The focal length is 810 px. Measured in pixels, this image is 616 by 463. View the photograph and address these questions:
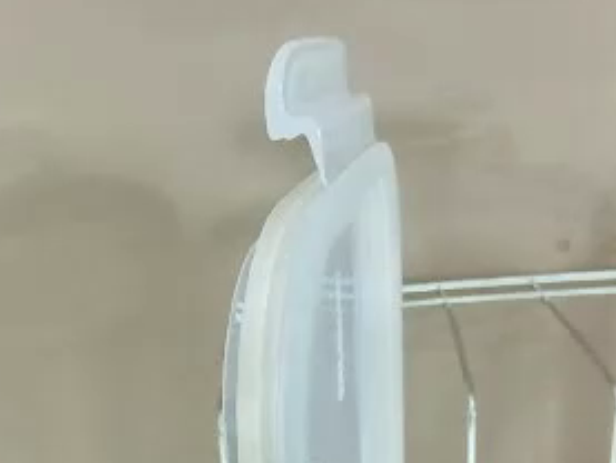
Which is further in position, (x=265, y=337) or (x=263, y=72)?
(x=263, y=72)

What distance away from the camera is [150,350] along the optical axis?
0.31 m

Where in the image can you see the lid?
[316, 352]

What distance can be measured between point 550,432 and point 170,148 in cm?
18.9

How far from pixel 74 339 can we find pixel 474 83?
7.24 inches

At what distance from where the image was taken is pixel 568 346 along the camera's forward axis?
0.31 metres

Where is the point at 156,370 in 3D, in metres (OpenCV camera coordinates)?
(-0.060, 0.055, 0.315)

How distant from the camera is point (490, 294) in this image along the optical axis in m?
0.31

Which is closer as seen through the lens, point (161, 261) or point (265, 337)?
point (265, 337)

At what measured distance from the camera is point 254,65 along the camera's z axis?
29.4 cm

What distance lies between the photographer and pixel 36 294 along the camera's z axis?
31.0 centimetres

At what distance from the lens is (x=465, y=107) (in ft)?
0.97

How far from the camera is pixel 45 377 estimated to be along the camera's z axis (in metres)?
0.32

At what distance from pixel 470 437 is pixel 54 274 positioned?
0.18 metres

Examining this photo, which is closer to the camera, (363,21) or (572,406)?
(363,21)

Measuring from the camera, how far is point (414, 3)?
0.947 ft

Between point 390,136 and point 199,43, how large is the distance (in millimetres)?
78

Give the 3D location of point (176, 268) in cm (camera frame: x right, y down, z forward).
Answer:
(-5.0, 1.4, 30.7)
